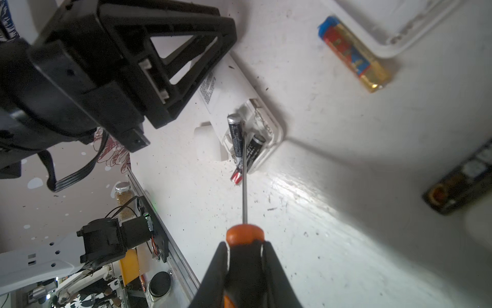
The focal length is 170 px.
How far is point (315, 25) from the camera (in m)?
0.10
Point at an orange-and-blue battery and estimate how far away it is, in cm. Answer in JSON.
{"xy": [349, 48], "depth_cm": 8.1}
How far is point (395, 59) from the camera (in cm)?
7.5
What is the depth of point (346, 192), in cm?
10.0
